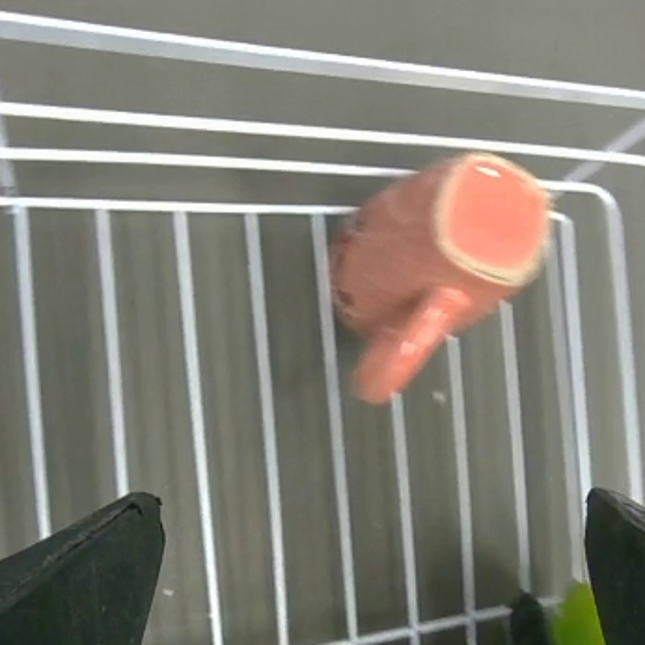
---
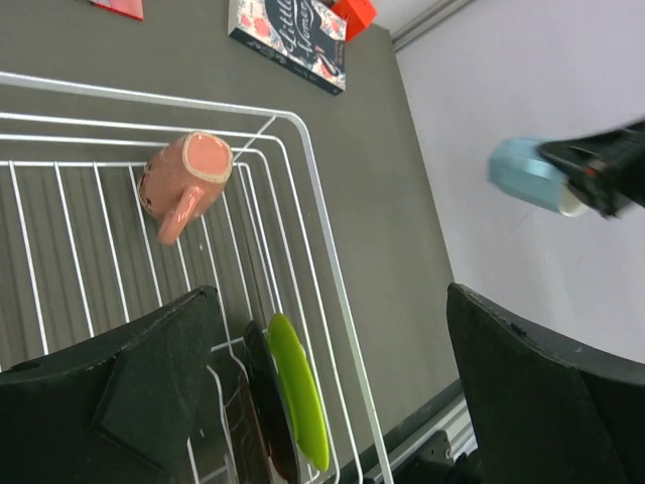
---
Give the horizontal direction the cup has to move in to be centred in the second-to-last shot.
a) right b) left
b
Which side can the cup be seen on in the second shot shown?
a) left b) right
a
